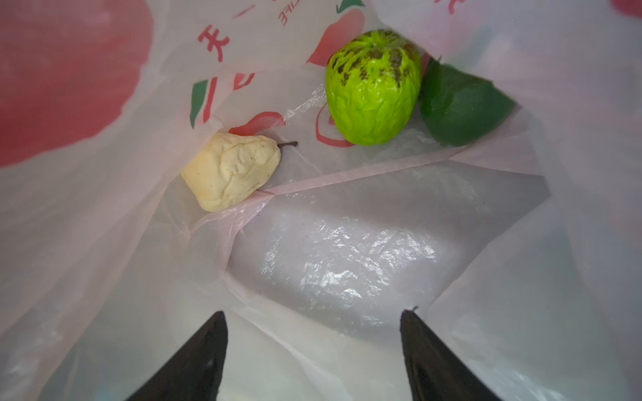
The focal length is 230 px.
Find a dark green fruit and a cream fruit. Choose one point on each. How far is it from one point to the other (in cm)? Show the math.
Dark green fruit: at (458, 108), depth ≈ 14.6 cm
Cream fruit: at (231, 169), depth ≈ 19.7 cm
Offset across the image ≈ 16.9 cm
Depth offset = 19.7 - 14.6 = 5.1 cm
Distance = sqrt(offset across the image^2 + depth offset^2) = sqrt(16.9^2 + 5.1^2) = 17.7 cm
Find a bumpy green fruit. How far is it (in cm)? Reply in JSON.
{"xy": [373, 87], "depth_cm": 14.0}
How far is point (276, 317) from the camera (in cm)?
23.1
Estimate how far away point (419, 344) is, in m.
0.078
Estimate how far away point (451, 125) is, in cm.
15.4
